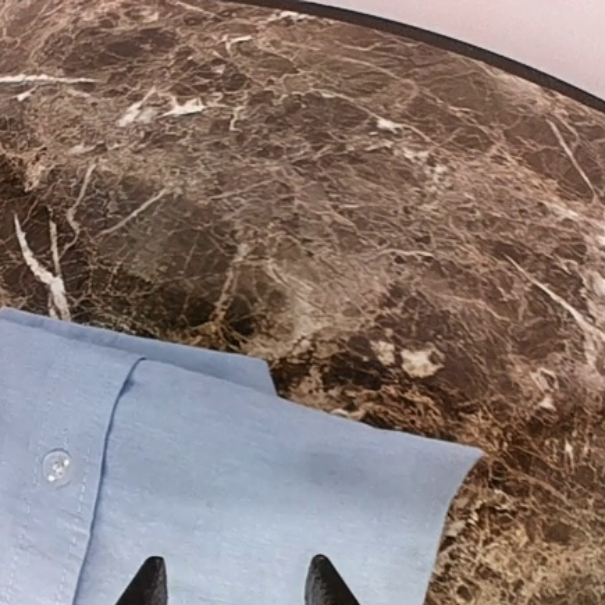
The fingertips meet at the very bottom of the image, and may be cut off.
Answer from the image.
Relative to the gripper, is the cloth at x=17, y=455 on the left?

yes

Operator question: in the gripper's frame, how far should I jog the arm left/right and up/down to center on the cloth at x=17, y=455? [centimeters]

left: 8.8, down: 3.2

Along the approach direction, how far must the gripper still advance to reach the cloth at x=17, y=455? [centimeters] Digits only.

7.4

